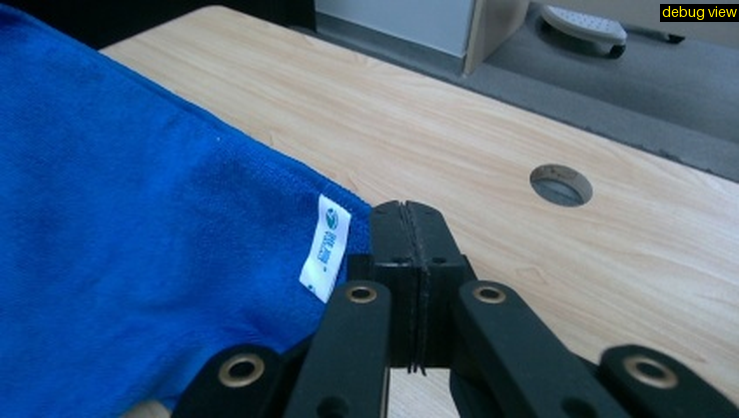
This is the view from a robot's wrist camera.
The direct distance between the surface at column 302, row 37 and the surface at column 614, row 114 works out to 50.6 in.
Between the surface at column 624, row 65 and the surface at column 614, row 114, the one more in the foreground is the surface at column 614, row 114.
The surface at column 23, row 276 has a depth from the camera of 9.7 in.
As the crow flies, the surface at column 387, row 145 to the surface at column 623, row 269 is 8.2 in.
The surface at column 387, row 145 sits 13.7 in from the camera.
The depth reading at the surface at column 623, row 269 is 10.2 in.
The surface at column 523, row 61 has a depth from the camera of 62.5 in.
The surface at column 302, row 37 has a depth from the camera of 19.4 in.
